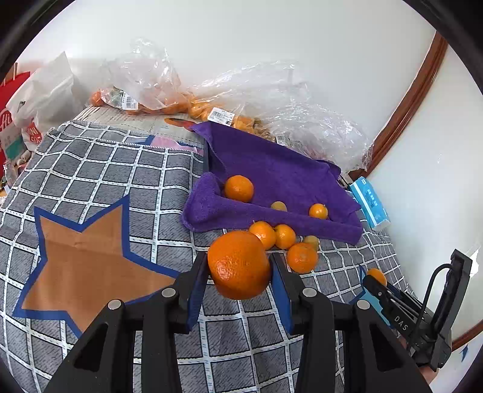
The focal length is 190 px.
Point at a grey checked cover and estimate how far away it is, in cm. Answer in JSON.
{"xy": [83, 167], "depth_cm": 18.0}
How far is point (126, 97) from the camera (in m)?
0.26
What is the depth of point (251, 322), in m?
0.15
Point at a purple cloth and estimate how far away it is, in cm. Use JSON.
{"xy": [280, 173], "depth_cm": 36.7}
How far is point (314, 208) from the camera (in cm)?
29.8
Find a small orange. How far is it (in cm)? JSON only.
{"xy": [238, 187], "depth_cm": 23.7}
